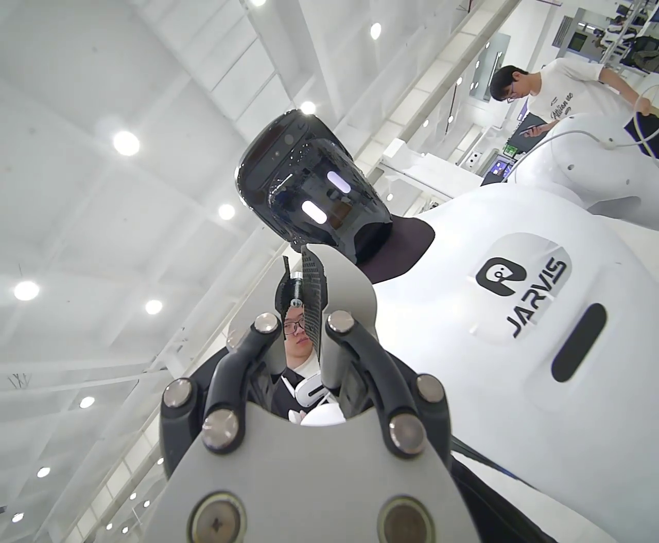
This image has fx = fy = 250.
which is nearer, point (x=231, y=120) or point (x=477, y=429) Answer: Point (x=477, y=429).
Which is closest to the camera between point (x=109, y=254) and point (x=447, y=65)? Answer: Point (x=109, y=254).
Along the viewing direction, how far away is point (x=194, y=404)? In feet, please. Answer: 0.2 feet.
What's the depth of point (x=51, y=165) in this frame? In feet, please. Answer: 6.5 feet.
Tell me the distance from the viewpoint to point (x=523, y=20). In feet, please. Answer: 12.8 feet.
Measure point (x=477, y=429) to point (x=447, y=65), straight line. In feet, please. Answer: 19.8 feet.
